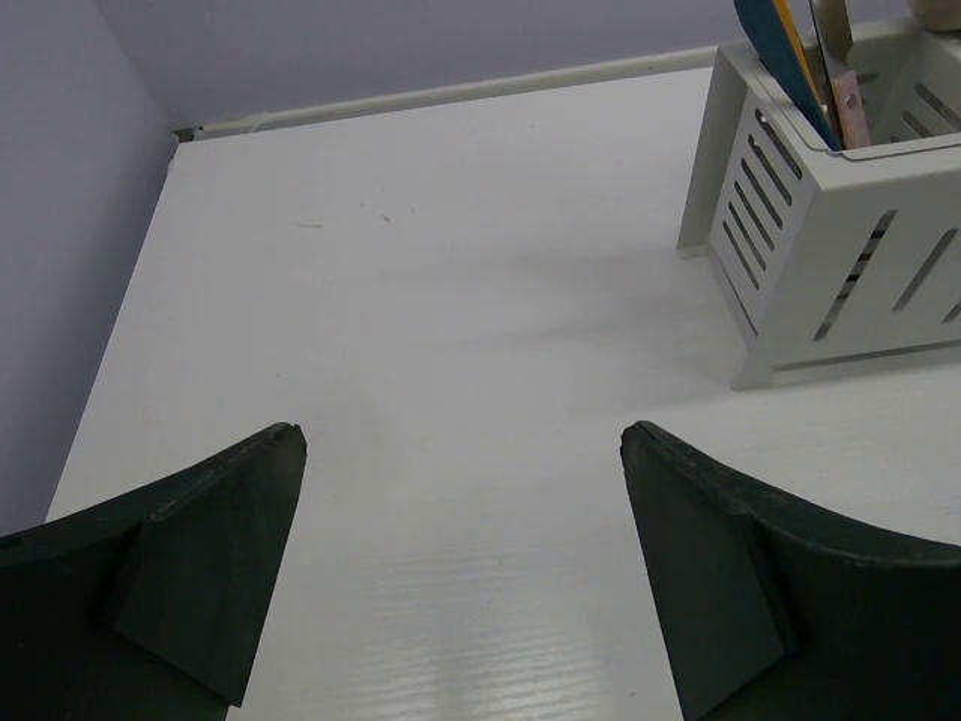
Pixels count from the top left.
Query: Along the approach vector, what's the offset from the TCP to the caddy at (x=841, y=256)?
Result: About 3.9 in.
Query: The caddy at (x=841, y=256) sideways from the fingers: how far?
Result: Right 5.8 in.
